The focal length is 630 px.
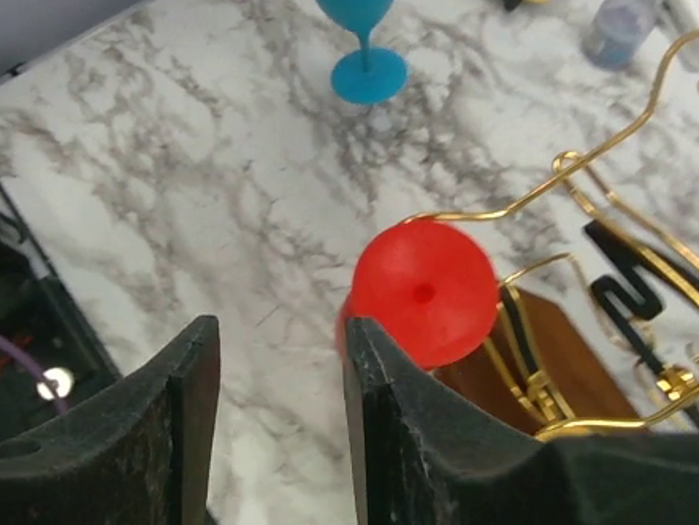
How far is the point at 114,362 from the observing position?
0.559 metres

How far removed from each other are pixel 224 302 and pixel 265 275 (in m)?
0.047

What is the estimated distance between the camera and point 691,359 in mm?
594

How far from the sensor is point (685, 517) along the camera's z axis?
34 millimetres

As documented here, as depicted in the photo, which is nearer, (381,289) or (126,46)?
(381,289)

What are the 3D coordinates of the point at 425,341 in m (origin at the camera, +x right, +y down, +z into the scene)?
(0.038, 0.039, 0.315)

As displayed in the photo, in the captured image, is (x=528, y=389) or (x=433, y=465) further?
(x=528, y=389)

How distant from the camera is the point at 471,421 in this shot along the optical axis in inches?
3.43

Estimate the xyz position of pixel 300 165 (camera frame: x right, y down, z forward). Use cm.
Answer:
(-5.1, -10.0, 64.2)

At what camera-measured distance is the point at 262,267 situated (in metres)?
0.600

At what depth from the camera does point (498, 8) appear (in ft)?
2.402

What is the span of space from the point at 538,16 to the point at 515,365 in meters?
0.420

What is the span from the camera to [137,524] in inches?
2.94

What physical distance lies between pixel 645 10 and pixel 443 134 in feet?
0.825

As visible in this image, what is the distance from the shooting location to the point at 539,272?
0.617 metres

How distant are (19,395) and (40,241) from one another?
0.495ft

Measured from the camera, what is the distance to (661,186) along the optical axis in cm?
66.0

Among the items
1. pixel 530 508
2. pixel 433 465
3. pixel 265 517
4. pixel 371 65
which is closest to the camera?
pixel 530 508

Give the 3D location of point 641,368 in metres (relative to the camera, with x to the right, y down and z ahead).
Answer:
(0.267, 0.097, 0.588)

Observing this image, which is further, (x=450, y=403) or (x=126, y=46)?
(x=126, y=46)

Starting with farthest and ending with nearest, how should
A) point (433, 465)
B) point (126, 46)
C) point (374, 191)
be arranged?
point (126, 46) → point (374, 191) → point (433, 465)

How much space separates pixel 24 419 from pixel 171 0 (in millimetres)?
486

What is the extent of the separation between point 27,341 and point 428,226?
41.2cm
